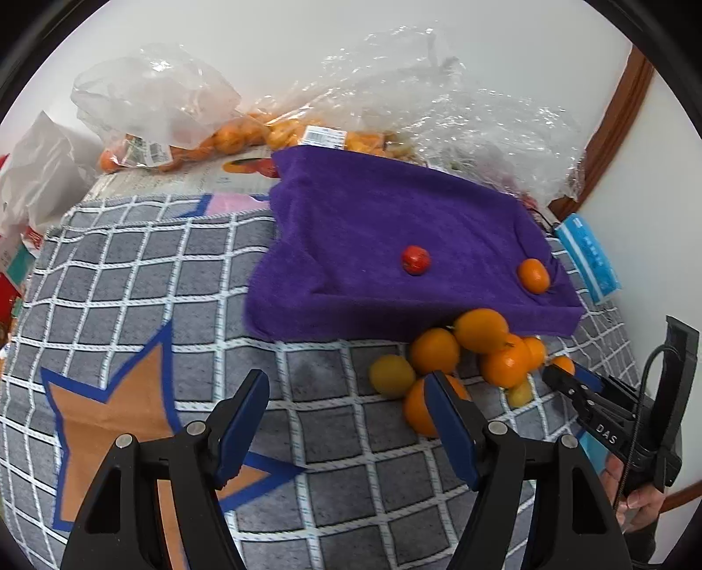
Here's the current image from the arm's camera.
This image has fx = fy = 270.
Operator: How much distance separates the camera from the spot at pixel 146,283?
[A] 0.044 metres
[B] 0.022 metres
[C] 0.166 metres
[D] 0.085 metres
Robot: [C] 0.166 metres
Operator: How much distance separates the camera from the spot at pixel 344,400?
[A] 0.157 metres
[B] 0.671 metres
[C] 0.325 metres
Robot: [A] 0.157 metres
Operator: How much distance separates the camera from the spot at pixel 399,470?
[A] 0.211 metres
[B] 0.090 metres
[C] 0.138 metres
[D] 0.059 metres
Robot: [C] 0.138 metres
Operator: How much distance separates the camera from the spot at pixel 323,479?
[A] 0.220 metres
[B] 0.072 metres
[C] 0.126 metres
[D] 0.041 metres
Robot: [C] 0.126 metres
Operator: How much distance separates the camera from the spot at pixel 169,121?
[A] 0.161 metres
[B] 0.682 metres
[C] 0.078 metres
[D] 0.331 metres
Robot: [A] 0.161 metres
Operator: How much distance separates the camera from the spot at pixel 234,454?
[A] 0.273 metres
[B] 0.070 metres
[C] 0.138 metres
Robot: [B] 0.070 metres
